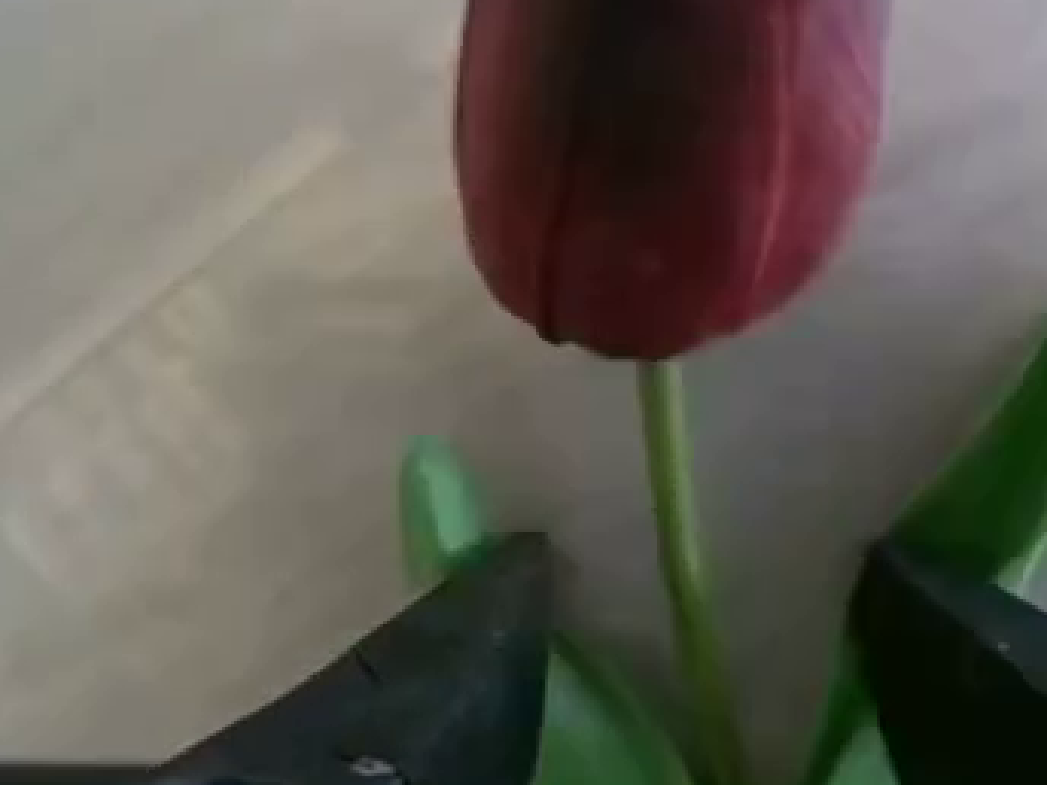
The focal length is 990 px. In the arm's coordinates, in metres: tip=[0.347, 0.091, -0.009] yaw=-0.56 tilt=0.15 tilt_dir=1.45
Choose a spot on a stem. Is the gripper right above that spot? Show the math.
Stem: at (668, 503)
Spot straight below the gripper: (685, 580)
Error right in the picture ≈ -0.002 m
Error up in the picture ≈ 0.009 m
Picture right, in the arm's axes = (cos(yaw), sin(yaw)) = (cos(-0.56), sin(-0.56)) = (0.847, -0.531)
Picture up, in the arm's axes = (-sin(yaw), cos(yaw)) = (0.531, 0.847)
Move = error right × picture right + error up × picture up = -0.002 × (0.847, -0.531) + 0.009 × (0.531, 0.847) = (0.003, 0.009) m
Goal = tip + move = (0.347, 0.091) + (0.003, 0.009) = (0.350, 0.100) m
Distance to move = √(0.003² + 0.009²) = 0.009 m
Lined up (within 0.02 m)? 0.009 < 0.02, so yes
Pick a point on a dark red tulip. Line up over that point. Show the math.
Dark red tulip: at (677, 95)
Spot straight below the gripper: (685, 580)
Error right in the picture ≈ -0.002 m
Error up in the picture ≈ 0.050 m
Picture right, in the arm's axes = (cos(yaw), sin(yaw)) = (cos(-0.56), sin(-0.56)) = (0.847, -0.531)
Picture up, in the arm's axes = (-sin(yaw), cos(yaw)) = (0.531, 0.847)
Move = error right × picture right + error up × picture up = -0.002 × (0.847, -0.531) + 0.050 × (0.531, 0.847) = (0.025, 0.043) m
Goal = tip + move = (0.347, 0.091) + (0.025, 0.043) = (0.372, 0.134) m
Distance to move = √(0.025² + 0.043²) = 0.050 m
Lined up before moving (within 0.02 m)? 0.050 ≥ 0.02, so no
